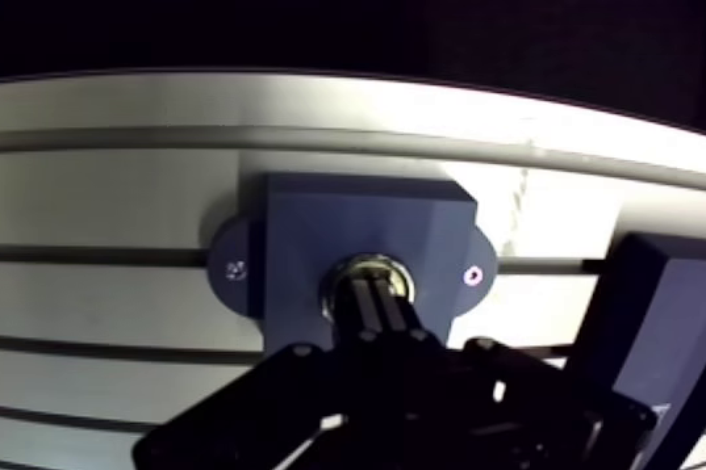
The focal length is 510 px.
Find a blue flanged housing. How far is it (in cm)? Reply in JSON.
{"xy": [291, 230], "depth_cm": 17.1}
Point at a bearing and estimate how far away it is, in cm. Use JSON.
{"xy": [372, 267], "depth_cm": 17.4}
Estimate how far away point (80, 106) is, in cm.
17.3
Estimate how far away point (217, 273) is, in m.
0.20
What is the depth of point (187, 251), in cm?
20.8
